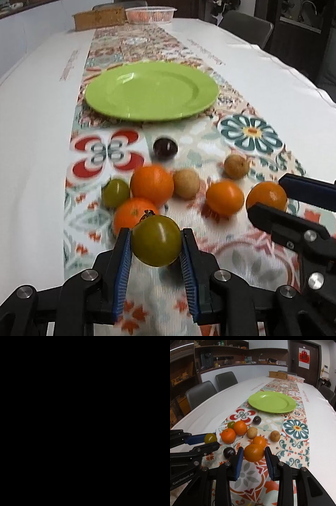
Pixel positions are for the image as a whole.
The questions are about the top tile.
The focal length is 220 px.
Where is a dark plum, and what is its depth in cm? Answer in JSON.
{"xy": [165, 148], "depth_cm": 23.4}
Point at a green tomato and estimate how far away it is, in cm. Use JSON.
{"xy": [157, 245], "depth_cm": 10.7}
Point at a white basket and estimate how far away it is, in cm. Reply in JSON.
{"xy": [151, 14], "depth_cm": 84.3}
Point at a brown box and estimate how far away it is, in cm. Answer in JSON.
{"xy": [98, 18], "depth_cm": 84.1}
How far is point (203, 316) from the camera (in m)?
0.066
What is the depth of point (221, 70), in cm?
43.7
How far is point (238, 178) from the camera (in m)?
0.220
